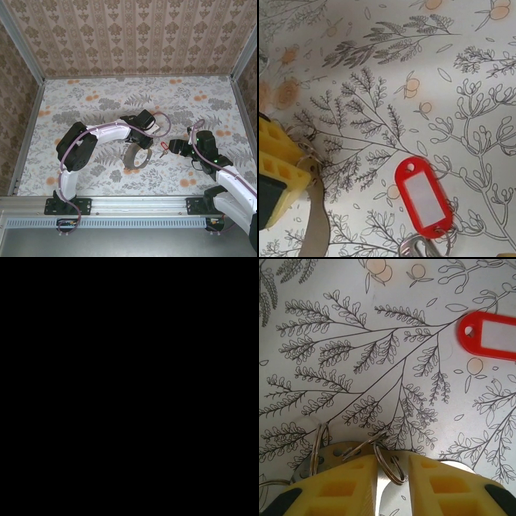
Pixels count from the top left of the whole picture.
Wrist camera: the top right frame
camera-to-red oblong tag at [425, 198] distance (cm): 19.0
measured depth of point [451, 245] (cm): 17.7
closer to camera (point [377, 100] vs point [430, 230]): point [430, 230]
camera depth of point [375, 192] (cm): 21.1
